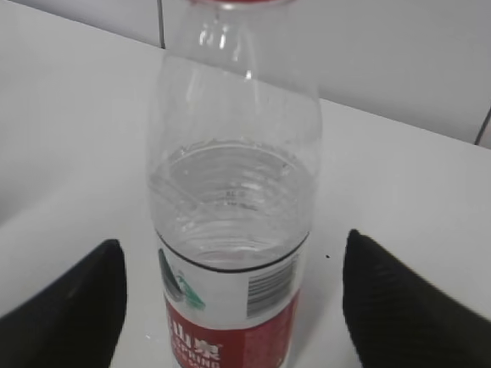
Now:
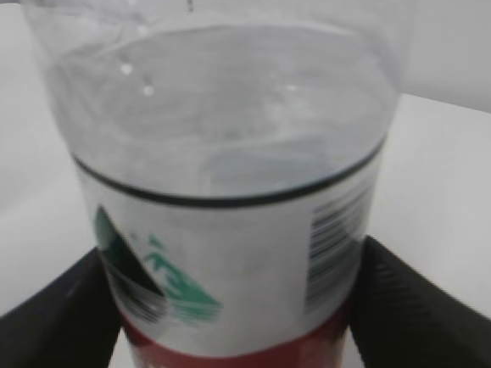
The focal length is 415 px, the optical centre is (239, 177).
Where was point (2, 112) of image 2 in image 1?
[7, 115]
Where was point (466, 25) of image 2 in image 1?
[383, 55]
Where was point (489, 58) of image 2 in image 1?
[399, 80]
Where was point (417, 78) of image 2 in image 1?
[348, 91]
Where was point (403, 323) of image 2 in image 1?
on the gripper
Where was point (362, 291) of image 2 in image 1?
on the gripper
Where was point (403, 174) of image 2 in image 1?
[330, 173]
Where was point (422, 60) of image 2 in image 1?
[352, 78]
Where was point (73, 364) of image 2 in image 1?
on the gripper
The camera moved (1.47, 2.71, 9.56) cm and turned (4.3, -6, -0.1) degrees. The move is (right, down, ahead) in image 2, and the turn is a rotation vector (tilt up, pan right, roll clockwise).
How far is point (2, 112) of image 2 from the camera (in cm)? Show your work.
Same point in image 1: (7, 115)
Lens distortion: small
With the camera's turn undone = (7, 115) rotated by (-4.3, 6, 0.1) degrees = (63, 149)
Disparity in x = 63 - 2 = 61 px
Pixels from centre = 63 - 239 = -176 px
Depth = (focal length * move right - pixels from centre * move ahead) / disparity = (415 * 1.47 - (-176) * 9.56) / 61 = (610.05 - (-1682.56)) / 61 = 2292.61 / 61 = 37.6 cm
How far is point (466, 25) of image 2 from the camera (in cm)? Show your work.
Same point in image 1: (383, 55)
Lens distortion: small
With the camera's turn undone = (383, 55) rotated by (-4.3, 6, 0.1) degrees = (431, 84)
Disparity in y = 84 - 25 = 59 px
Pixels from centre = 84 - 177 = -93 px
Depth = (focal length * move down - pixels from centre * move ahead) / disparity = (415 * 2.71 - (-93) * 9.56) / 59 = (1124.65 - (-889.08)) / 59 = 2013.73 / 59 = 34.1 cm
